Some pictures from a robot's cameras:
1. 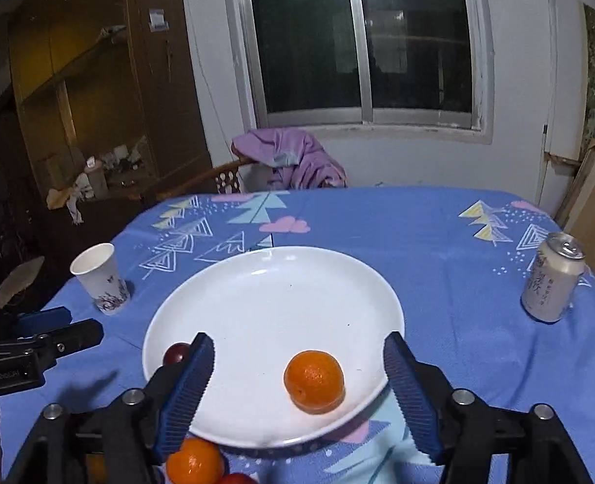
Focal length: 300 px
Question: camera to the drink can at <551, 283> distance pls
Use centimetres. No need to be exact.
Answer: approx. 23 centimetres

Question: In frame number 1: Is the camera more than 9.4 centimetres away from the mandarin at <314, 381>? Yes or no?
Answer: yes

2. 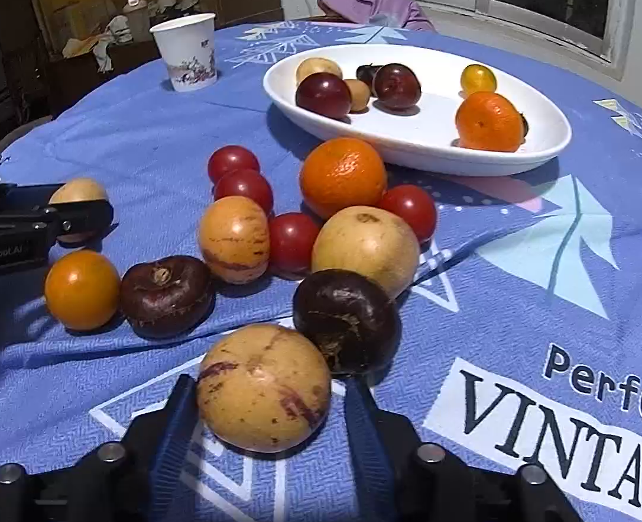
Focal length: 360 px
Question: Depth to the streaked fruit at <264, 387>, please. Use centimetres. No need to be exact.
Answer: approx. 10 centimetres

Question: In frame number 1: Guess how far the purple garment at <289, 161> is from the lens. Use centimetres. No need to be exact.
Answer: approx. 109 centimetres

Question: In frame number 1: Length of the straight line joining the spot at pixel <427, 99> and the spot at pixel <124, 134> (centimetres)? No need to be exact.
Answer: approx. 161 centimetres

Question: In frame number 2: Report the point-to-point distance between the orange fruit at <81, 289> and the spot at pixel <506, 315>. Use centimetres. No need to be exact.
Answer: approx. 19 centimetres

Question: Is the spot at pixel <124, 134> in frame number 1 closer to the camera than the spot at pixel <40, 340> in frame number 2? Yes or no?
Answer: no

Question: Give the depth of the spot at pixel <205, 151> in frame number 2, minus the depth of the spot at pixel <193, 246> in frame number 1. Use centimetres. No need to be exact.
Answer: -24 centimetres

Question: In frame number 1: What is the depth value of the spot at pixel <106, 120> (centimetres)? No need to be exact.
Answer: approx. 141 centimetres

